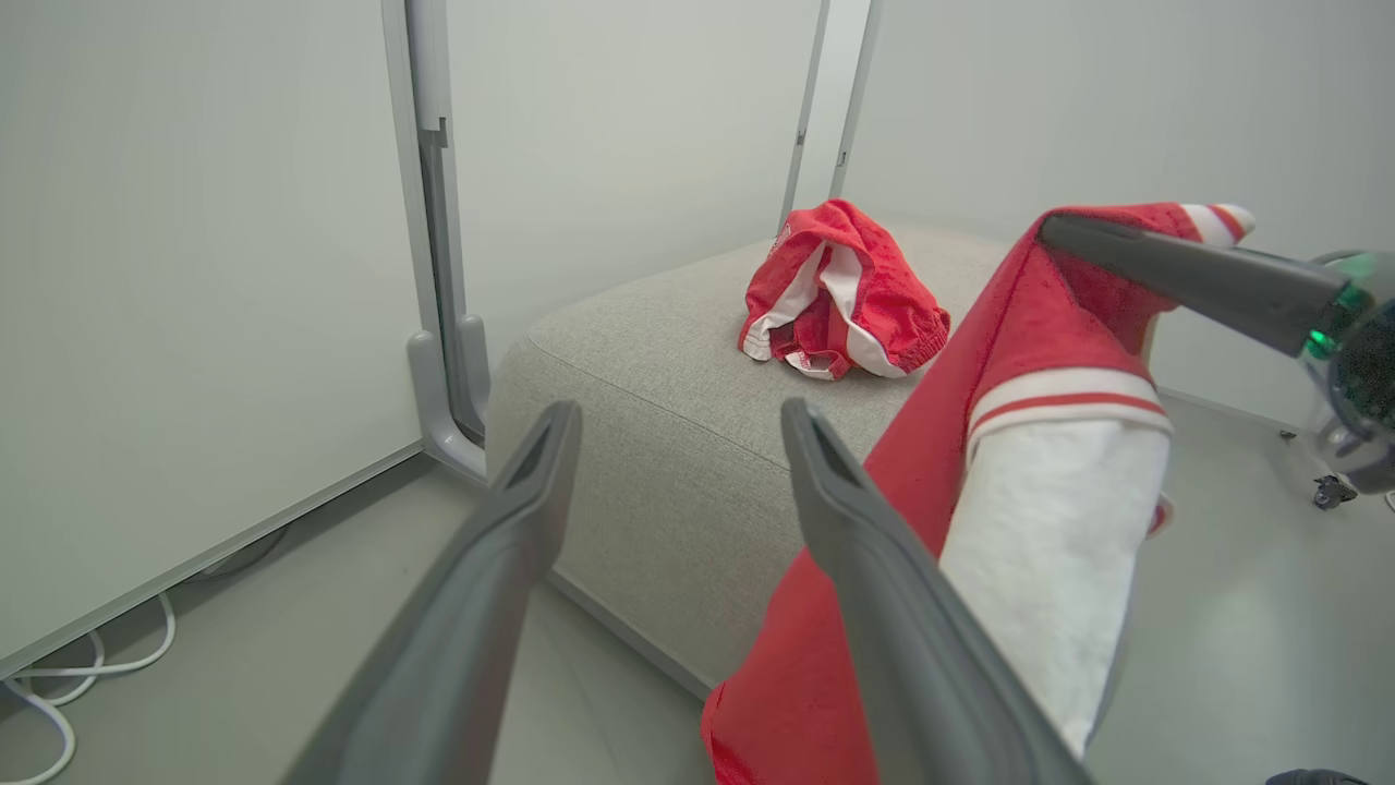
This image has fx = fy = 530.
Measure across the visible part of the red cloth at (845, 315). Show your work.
Actual size ≈ 13.2 cm
Edge pixels: (810, 374), (891, 239)
Size in pixels = √((891 − 810)² + (374 − 239)²) = 157 px
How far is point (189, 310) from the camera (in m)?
0.469
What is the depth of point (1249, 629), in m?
0.705
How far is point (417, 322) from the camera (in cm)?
68.6
